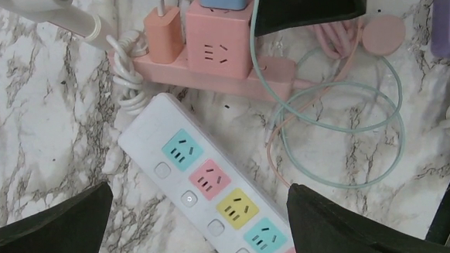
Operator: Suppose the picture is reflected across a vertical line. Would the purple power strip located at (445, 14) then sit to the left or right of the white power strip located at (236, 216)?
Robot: left
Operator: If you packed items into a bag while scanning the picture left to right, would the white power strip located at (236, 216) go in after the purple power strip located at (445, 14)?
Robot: no
